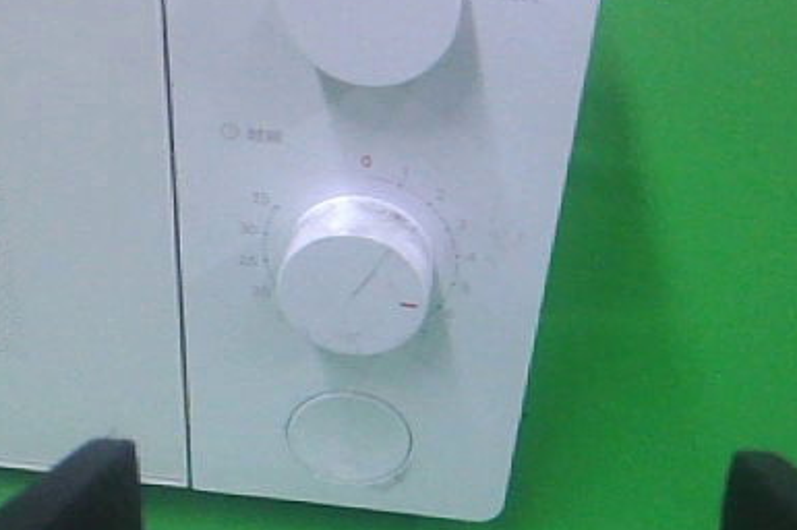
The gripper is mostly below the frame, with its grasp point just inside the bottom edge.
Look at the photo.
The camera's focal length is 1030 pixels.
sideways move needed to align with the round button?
Left by 22 millimetres

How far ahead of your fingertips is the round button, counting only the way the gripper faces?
Approximately 150 millimetres

